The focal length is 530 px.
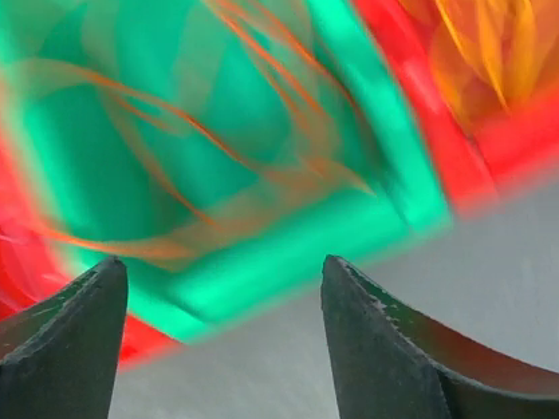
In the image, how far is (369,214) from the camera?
193 millimetres

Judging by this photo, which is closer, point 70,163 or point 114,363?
point 114,363

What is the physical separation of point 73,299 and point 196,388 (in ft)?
0.547

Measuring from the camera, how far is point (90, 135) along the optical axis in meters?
0.208

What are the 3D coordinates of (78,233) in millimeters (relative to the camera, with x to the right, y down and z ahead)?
(-69, 8, 175)

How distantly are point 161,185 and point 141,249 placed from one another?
0.054 m

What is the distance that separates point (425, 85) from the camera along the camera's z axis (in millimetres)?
152

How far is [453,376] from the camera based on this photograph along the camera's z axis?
0.073 meters

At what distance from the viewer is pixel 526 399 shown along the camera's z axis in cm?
5.1

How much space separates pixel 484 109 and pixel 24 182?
0.178 m

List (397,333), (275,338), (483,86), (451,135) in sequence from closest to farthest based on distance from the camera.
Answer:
(397,333) → (451,135) → (483,86) → (275,338)

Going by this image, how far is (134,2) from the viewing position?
24.7 cm

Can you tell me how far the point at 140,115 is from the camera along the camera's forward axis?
249 mm

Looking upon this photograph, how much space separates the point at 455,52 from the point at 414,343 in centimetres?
16.0

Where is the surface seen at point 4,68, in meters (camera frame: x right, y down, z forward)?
(-0.098, -0.050, 0.178)

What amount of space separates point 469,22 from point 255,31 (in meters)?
0.089

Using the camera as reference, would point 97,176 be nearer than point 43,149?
No

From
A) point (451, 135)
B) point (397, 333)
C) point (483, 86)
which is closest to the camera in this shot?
point (397, 333)

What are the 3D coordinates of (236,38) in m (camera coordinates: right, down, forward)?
(-0.020, -0.078, 0.237)

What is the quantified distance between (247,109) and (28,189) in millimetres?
103

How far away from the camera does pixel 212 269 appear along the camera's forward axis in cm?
20.1

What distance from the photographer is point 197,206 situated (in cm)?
24.7

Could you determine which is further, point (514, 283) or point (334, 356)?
point (514, 283)
